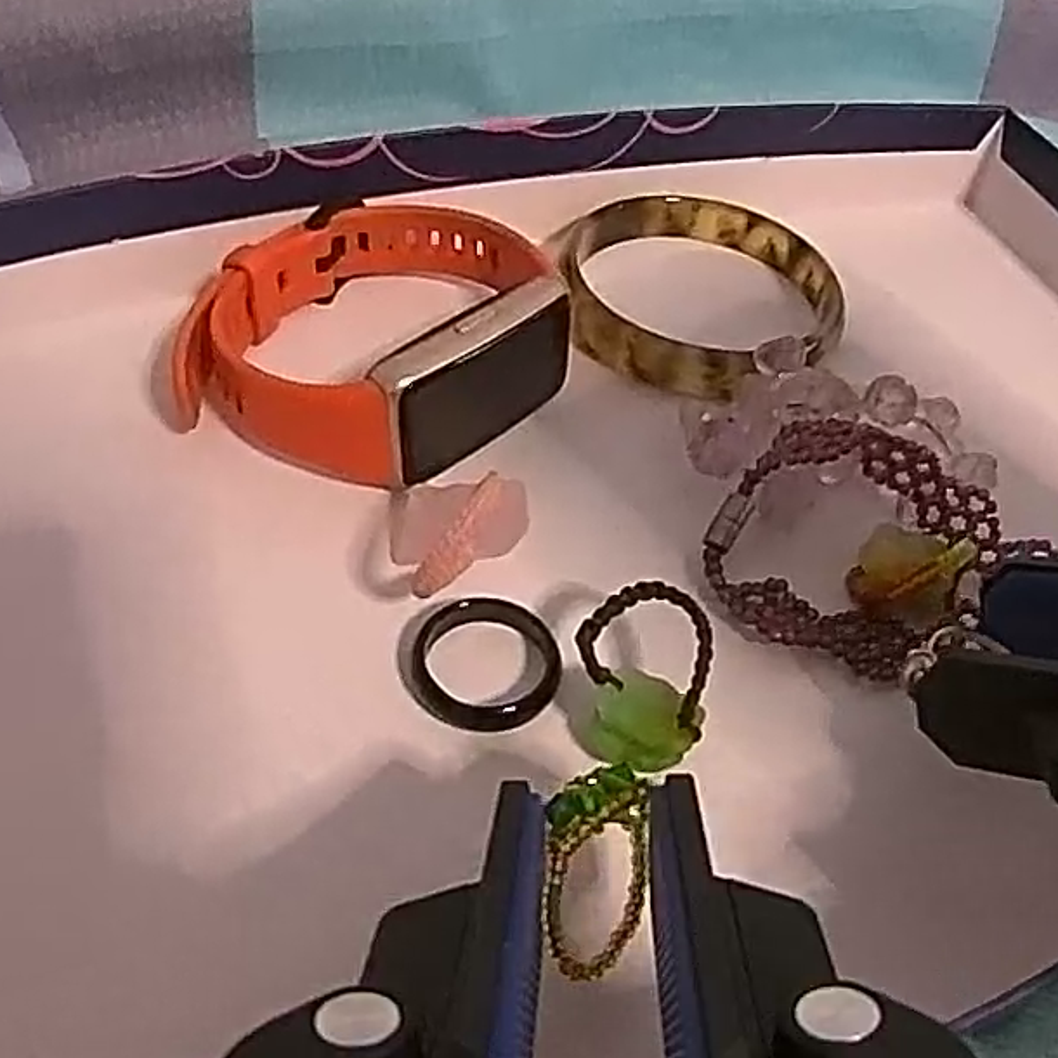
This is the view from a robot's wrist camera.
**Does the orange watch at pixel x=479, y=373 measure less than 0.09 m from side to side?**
Yes.

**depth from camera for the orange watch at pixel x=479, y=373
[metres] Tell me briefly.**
It's about 0.175 m away.

